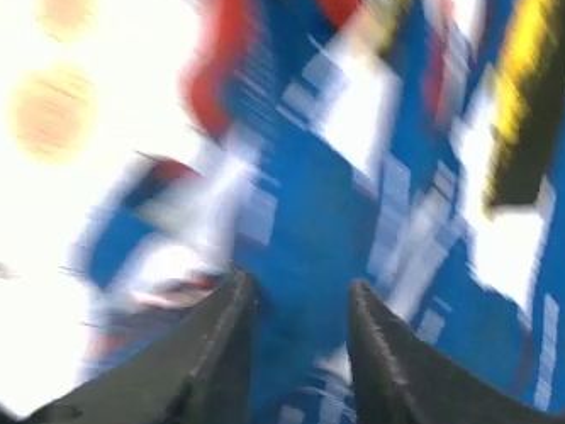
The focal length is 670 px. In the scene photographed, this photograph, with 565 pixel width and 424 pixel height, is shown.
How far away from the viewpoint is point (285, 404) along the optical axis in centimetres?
21.0

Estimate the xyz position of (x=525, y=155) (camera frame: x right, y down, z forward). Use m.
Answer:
(0.083, -0.019, 0.224)

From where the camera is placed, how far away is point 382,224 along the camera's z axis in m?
0.193

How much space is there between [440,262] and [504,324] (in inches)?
1.31

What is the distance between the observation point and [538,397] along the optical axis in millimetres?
213

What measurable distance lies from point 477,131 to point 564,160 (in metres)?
0.031

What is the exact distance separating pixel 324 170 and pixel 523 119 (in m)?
0.083

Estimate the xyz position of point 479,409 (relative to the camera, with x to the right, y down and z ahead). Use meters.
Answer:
(0.023, 0.023, 0.076)

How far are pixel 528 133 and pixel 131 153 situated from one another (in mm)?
140

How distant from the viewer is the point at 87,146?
244mm

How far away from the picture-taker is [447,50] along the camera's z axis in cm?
22.2

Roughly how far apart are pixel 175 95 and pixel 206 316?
0.141 meters

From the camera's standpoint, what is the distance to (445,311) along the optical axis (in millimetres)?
206

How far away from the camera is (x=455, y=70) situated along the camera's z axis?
223 millimetres

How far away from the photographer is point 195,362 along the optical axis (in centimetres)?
9.5

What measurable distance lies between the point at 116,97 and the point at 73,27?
0.031 meters

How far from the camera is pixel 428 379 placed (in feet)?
0.288

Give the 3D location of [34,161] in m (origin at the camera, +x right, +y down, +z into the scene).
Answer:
(-0.091, -0.018, 0.246)
